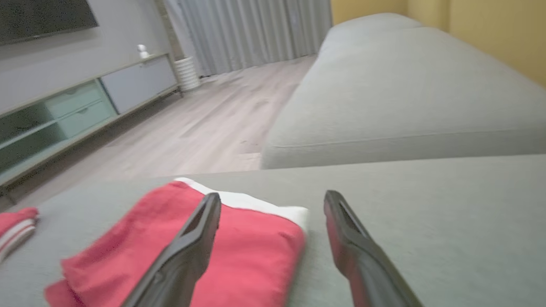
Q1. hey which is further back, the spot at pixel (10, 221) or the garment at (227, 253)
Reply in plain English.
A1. Given the spot at pixel (10, 221) and the garment at (227, 253), the farther one from the lens is the spot at pixel (10, 221).

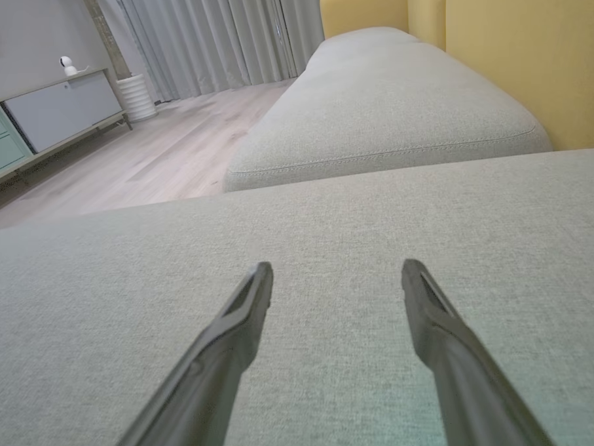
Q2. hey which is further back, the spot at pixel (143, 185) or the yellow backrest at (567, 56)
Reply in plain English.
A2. Given the spot at pixel (143, 185) and the yellow backrest at (567, 56), the farther one from the lens is the spot at pixel (143, 185).

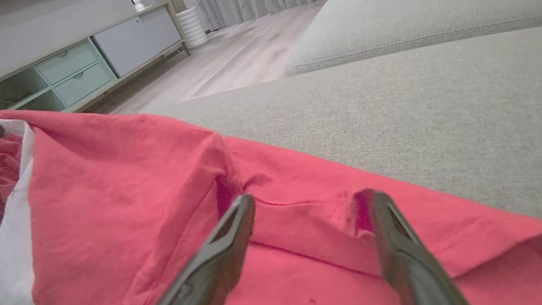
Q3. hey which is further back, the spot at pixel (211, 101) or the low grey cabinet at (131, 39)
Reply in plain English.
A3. Given the spot at pixel (211, 101) and the low grey cabinet at (131, 39), the farther one from the lens is the low grey cabinet at (131, 39).

